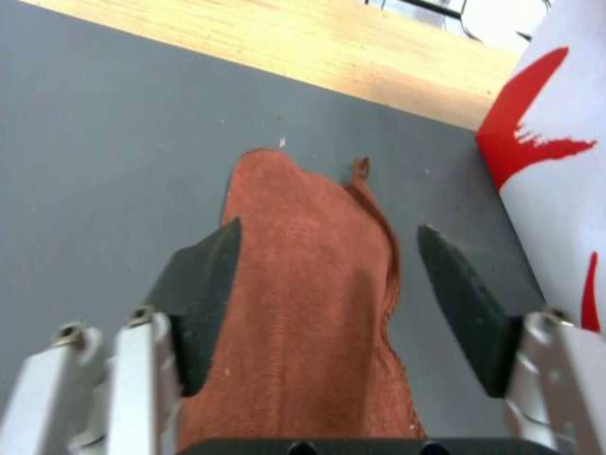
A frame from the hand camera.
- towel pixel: (310, 304)
